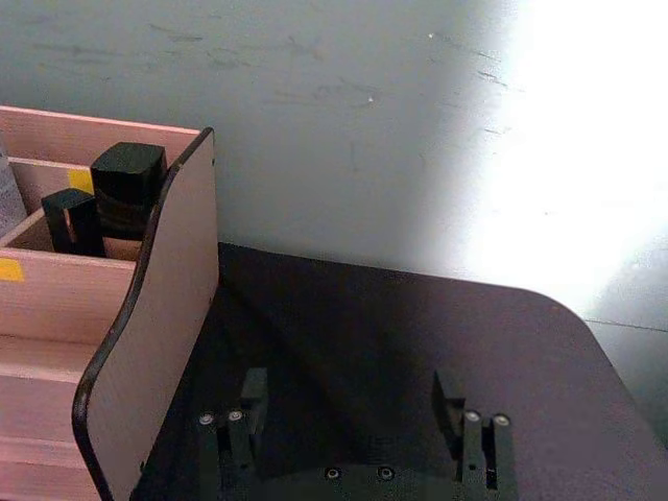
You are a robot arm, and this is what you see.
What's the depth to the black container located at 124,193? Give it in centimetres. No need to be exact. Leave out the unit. 20
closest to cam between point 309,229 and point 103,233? point 103,233
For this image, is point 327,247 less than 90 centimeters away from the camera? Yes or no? yes
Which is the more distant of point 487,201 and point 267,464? point 487,201
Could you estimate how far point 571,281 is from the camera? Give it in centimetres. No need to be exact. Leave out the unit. 42
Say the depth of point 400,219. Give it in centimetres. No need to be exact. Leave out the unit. 39
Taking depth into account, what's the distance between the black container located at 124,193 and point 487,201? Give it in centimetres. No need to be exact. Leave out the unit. 30
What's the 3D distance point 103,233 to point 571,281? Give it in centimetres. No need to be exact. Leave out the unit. 43
